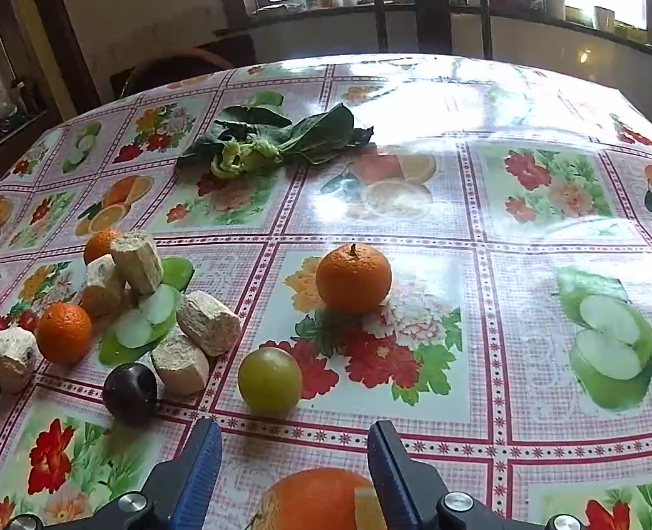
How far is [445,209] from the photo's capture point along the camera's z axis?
240mm

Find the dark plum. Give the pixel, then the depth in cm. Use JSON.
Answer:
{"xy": [130, 391], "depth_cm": 14.3}

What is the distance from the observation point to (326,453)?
133 mm

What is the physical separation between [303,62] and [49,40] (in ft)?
5.564

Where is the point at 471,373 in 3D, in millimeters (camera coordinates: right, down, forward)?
(63, 44, 152)

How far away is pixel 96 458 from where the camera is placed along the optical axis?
0.450 ft

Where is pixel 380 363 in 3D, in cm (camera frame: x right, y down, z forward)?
(2.4, 4.2, 16.3)

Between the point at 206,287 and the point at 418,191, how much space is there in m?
0.152

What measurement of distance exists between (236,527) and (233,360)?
0.080 meters

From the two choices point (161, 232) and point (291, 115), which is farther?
point (291, 115)

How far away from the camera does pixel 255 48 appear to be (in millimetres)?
1443

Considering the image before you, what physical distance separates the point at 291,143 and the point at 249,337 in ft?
0.623

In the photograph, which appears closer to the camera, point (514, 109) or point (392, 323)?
point (392, 323)

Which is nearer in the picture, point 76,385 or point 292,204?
point 76,385

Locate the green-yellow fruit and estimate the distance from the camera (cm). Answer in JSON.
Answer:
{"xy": [268, 380], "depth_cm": 13.9}

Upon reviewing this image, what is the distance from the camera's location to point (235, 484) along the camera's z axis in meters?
0.127

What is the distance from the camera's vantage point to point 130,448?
141 mm

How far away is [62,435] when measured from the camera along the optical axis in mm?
147

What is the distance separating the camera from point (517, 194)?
0.784 ft
